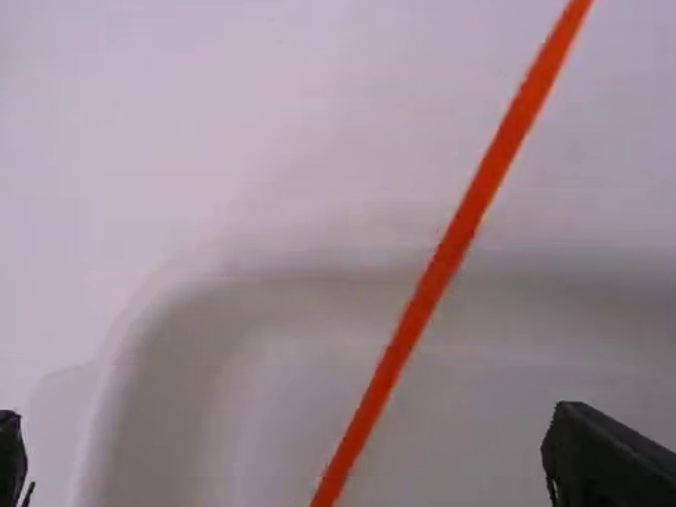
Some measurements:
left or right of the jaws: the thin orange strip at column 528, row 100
right

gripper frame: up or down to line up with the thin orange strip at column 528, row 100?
up

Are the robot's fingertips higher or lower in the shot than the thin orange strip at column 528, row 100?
lower

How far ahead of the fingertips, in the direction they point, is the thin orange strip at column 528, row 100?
0.10 m

